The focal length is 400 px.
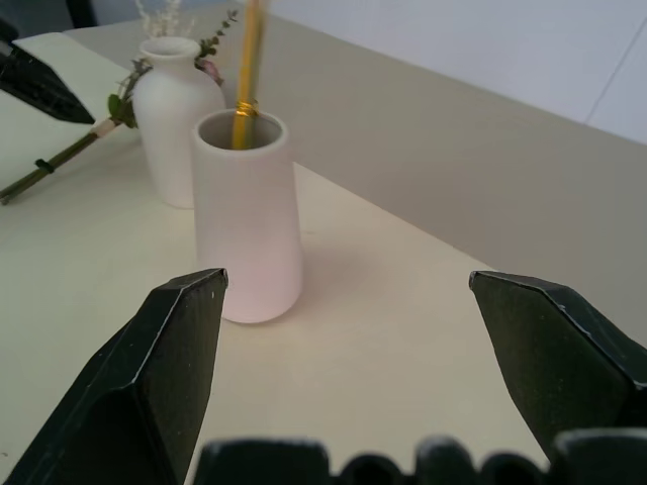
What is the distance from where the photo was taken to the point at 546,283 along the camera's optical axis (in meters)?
0.08

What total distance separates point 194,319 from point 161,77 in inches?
11.40

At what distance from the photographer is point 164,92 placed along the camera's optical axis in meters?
0.31

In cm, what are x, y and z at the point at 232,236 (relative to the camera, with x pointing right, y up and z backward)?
(-5.2, 0.3, -24.2)

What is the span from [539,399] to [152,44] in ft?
1.17

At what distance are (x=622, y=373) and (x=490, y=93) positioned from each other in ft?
2.26

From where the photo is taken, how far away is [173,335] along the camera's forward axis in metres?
0.07

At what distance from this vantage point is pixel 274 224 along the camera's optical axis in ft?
0.81

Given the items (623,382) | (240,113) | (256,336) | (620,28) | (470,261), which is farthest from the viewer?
(620,28)

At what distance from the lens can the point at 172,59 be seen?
0.30 m

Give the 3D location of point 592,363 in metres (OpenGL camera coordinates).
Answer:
(0.044, -0.019, -0.063)

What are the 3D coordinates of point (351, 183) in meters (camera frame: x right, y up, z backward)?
(0.038, 0.067, -0.458)

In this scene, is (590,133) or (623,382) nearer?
(623,382)

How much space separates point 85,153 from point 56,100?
0.356ft

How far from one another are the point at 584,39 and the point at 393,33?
0.29 meters

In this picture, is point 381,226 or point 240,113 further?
point 381,226

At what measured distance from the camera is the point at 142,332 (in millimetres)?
65

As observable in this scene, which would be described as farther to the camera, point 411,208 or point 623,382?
point 411,208

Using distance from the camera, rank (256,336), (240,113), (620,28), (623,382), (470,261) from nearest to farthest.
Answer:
(623,382) → (240,113) → (256,336) → (470,261) → (620,28)

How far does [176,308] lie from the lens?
7.1cm

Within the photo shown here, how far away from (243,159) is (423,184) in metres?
0.31

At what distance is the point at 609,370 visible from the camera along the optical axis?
0.06 metres

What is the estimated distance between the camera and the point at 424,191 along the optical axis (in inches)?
18.15
